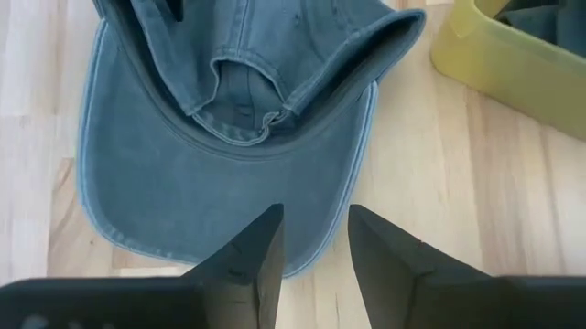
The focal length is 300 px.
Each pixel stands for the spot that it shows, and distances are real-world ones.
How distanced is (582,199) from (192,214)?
261 mm

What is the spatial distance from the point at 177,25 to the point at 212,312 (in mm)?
187

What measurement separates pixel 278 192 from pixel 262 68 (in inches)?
3.13

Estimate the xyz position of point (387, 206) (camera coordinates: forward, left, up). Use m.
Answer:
(0.203, -0.067, -0.027)

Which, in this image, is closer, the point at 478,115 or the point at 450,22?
the point at 450,22

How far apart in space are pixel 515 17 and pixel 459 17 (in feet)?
0.163

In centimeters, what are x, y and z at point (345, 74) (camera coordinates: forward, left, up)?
(18.2, -3.4, 5.6)

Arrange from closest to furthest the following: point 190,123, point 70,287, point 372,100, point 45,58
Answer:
point 70,287 < point 372,100 < point 190,123 < point 45,58

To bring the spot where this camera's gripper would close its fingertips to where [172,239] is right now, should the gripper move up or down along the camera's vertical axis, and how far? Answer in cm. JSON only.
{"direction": "down", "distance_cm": 3.0}

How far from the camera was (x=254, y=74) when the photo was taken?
189 mm

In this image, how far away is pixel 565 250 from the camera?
0.634ft

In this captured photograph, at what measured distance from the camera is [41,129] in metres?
0.223

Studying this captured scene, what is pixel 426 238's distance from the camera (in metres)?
0.199

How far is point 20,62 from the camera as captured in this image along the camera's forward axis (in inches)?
9.13

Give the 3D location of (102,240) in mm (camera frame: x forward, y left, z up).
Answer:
(208, 133, -53)

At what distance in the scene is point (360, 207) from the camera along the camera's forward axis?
10.2cm

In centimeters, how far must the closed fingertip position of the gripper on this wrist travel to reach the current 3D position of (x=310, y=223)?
7.0

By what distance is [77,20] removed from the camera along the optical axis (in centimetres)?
23.5

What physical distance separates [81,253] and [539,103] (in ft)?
1.069

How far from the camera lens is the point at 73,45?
0.232m

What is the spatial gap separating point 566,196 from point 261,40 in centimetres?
22.7

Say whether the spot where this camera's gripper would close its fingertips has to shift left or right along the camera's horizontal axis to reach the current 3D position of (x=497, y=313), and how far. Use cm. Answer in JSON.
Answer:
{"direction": "right", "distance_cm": 1.8}

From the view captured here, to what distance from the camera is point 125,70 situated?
0.173m

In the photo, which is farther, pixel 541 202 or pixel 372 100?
pixel 541 202

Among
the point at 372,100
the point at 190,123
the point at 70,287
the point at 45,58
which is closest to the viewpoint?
the point at 70,287

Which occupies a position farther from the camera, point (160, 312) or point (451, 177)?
point (451, 177)

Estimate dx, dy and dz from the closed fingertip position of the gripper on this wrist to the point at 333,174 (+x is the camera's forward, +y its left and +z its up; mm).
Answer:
(63, -14, 14)
